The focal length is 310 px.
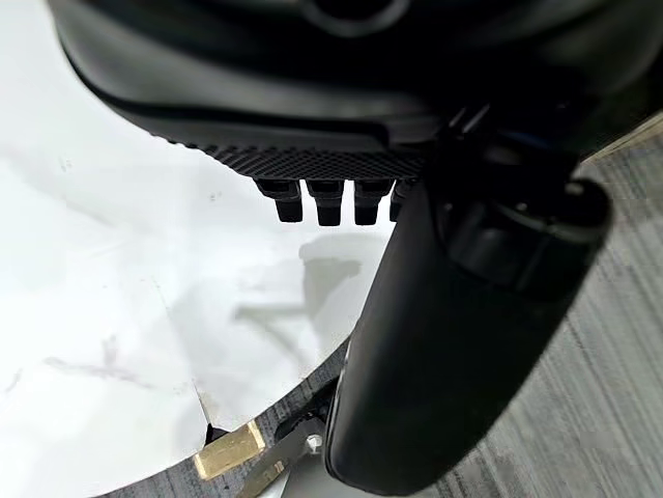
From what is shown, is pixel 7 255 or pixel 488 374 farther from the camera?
pixel 7 255

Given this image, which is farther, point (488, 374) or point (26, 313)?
point (26, 313)

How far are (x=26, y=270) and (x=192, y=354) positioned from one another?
136mm

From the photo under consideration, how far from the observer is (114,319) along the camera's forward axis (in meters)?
0.226

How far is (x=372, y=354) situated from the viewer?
63 mm

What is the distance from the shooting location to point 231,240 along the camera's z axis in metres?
0.244

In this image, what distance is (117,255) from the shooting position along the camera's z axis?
234 millimetres

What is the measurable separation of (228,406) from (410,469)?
0.614ft

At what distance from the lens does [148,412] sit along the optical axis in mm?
218

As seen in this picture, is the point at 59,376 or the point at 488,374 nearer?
the point at 488,374

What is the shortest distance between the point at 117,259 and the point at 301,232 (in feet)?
0.450

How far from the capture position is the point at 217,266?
0.786 feet

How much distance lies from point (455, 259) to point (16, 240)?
1.047 ft

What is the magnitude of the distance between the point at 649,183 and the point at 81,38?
117.8cm

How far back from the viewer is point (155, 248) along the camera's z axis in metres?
0.237

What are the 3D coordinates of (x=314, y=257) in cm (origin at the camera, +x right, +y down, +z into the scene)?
(-2.7, -0.5, 24.7)

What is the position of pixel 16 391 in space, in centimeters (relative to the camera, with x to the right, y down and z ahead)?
(-22.8, 8.6, 21.1)

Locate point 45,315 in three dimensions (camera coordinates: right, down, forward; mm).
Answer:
(-216, 36, 222)

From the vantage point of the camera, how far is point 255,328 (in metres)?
0.234

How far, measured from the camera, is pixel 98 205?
23.9 centimetres

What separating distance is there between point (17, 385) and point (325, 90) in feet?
0.981
